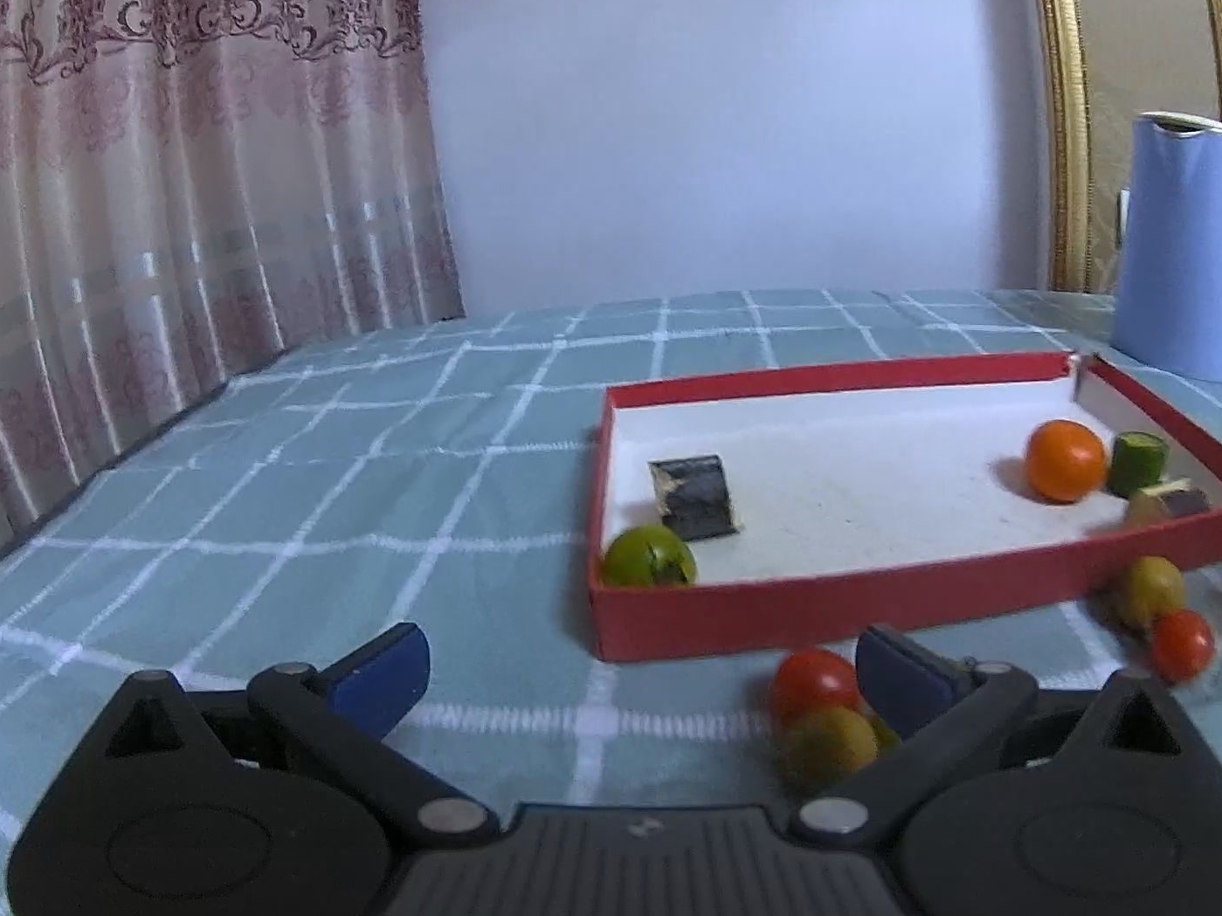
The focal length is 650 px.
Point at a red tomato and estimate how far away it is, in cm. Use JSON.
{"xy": [1180, 644], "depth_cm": 15.9}
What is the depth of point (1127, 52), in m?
0.675
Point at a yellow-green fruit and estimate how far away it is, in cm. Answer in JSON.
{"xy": [829, 745], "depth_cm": 15.3}
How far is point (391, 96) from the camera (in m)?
1.163
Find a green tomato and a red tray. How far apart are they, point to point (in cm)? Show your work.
Green tomato: at (650, 557), depth ≈ 22.1 cm
Red tray: at (838, 605), depth ≈ 20.5 cm
Difference across the image ≈ 6.4 cm
Depth difference = 22.1 - 20.5 = 1.6 cm
Straight-line distance = √(difference across the image² + depth difference²) = √(6.4² + 1.6²) = 6.6 cm
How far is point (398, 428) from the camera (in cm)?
43.5
